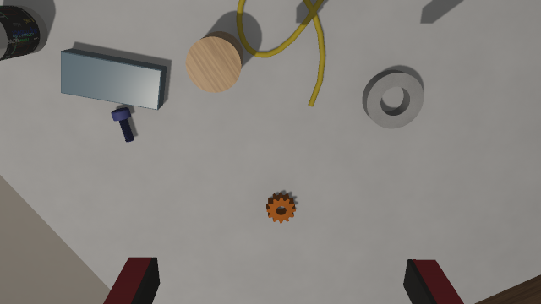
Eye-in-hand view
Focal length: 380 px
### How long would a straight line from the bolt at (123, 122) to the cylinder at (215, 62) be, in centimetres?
14.1 centimetres.

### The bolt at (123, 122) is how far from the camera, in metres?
0.408 metres.

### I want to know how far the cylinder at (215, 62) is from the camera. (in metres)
0.334 metres.

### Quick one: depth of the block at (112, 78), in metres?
0.378 metres.

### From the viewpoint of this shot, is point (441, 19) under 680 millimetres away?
Yes.

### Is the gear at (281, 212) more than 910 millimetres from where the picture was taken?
No.

